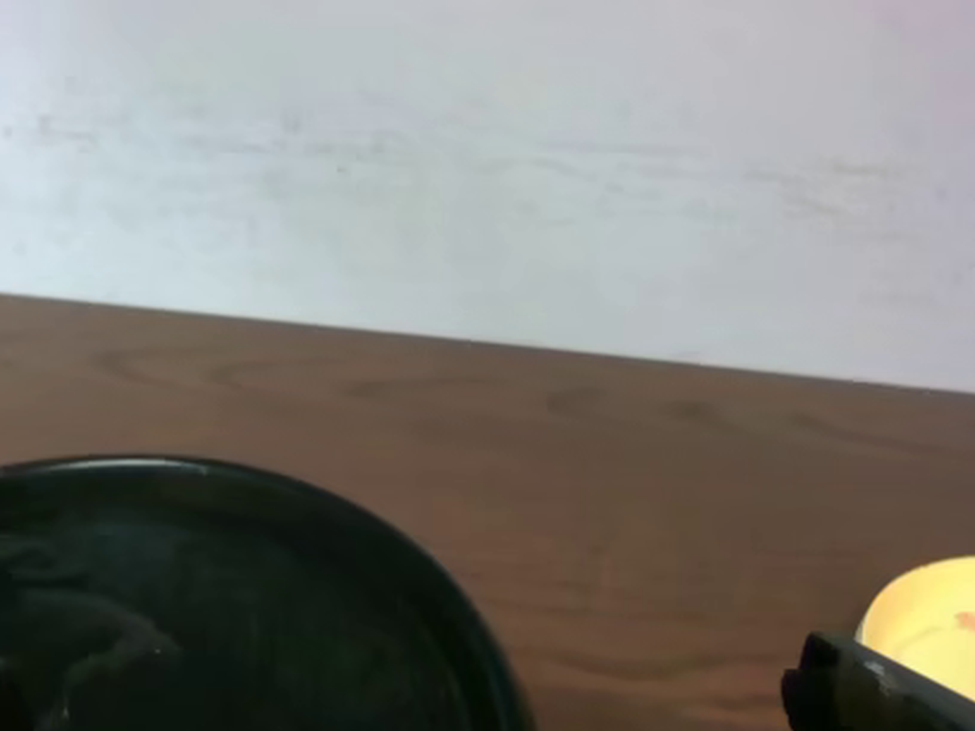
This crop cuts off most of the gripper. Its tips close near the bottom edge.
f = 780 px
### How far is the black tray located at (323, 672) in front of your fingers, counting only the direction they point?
16.8 cm.

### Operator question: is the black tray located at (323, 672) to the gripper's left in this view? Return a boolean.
True

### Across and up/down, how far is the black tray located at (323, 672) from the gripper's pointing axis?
Left by 2.6 cm / down by 14.6 cm.

